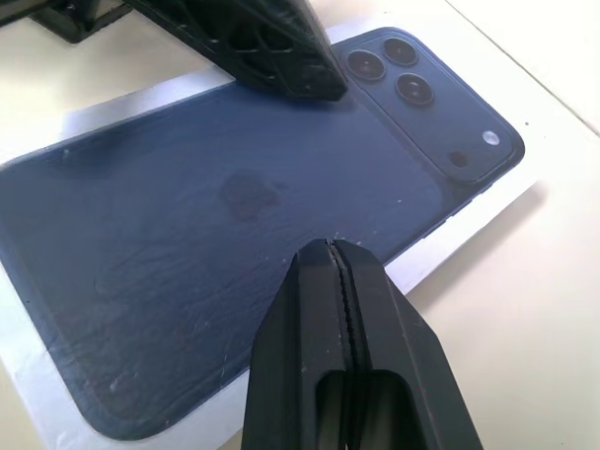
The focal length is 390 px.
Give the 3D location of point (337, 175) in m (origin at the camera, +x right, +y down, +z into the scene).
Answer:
(0.011, -0.015, 0.118)

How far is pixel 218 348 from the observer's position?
0.283 feet

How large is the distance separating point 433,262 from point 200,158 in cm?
7.4

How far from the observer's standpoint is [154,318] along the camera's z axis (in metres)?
0.09

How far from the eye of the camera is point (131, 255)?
0.09 m

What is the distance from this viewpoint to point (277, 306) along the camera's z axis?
0.07 metres

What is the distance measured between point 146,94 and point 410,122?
8.6 cm

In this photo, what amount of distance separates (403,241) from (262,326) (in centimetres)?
5.7

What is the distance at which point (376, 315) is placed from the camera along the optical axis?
66mm

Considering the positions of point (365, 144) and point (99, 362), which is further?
point (365, 144)

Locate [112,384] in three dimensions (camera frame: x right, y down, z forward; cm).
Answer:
(-3.8, 3.3, 7.8)

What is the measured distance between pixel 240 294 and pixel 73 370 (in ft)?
0.13

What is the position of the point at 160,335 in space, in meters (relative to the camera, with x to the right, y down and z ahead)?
(-0.031, 0.024, 0.085)

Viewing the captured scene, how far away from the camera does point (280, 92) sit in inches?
4.96

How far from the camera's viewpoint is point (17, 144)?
3.94 inches

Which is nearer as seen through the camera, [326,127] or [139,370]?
[139,370]

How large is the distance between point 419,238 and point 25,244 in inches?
4.03

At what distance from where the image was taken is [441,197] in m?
0.12

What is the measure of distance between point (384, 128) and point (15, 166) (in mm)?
107

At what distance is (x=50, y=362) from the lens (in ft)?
0.26

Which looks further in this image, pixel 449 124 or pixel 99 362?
pixel 449 124
